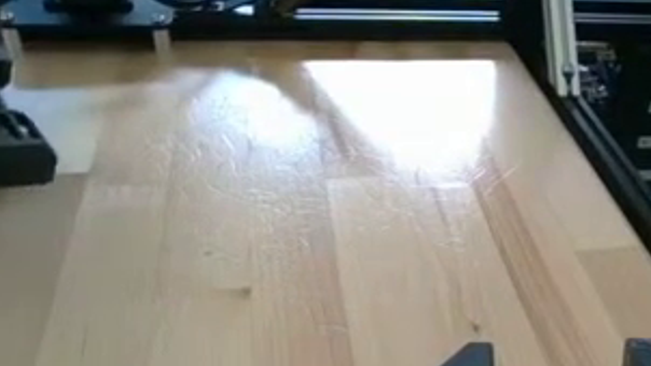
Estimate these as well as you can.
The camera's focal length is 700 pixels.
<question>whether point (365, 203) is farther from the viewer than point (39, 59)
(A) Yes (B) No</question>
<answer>B</answer>
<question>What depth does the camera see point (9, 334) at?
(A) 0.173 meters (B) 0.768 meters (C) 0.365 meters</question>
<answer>C</answer>
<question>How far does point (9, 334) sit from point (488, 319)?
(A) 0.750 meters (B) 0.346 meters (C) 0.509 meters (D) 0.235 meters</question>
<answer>D</answer>
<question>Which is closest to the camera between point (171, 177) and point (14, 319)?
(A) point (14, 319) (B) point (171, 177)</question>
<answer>A</answer>
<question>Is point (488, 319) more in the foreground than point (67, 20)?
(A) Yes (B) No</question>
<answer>A</answer>
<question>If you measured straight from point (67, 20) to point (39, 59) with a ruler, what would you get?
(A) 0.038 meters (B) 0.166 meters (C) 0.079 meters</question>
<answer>A</answer>
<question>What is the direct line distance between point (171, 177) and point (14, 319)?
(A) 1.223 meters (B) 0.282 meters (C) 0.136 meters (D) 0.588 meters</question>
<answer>C</answer>
